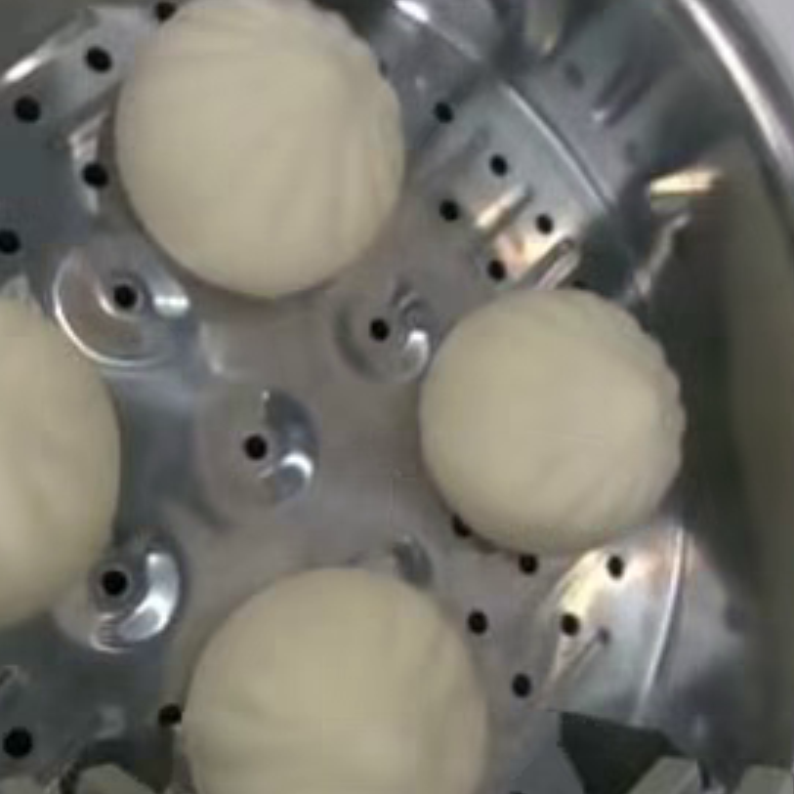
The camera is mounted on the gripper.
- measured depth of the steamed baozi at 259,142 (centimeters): 22.1
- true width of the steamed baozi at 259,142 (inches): 2.8
